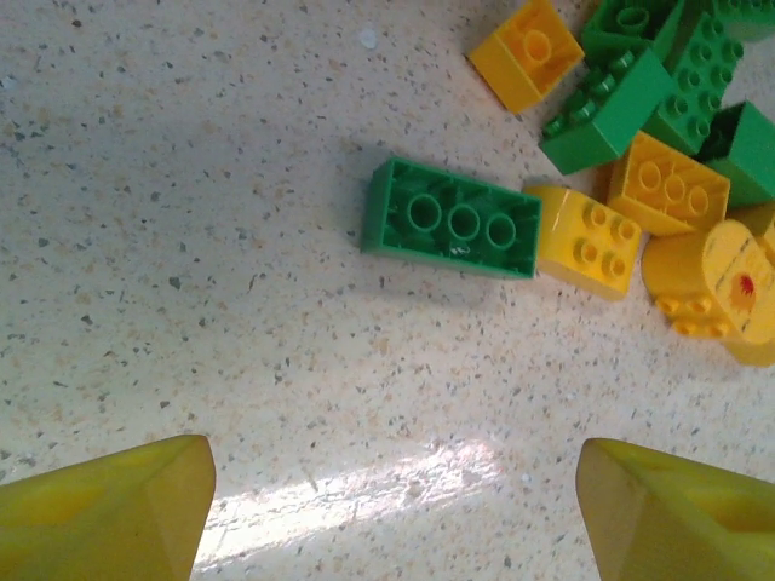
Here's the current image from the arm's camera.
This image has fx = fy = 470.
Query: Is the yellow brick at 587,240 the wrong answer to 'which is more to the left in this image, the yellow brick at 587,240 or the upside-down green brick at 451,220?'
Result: yes
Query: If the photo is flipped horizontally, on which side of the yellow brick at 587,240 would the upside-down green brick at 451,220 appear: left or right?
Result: right
